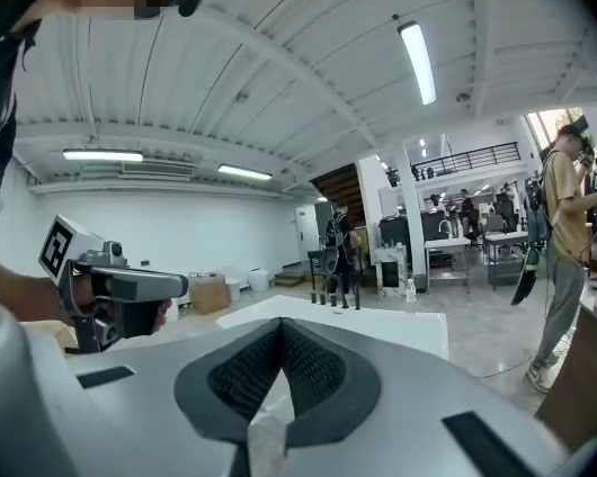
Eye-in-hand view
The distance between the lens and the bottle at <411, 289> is 97 centimeters.
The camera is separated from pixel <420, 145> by 571 centimeters.
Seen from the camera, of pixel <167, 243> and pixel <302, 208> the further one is pixel <302, 208>.
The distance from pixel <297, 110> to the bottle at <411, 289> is 248 centimeters.
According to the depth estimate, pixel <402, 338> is 77 centimeters from the camera.
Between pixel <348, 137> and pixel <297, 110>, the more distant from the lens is pixel <348, 137>.
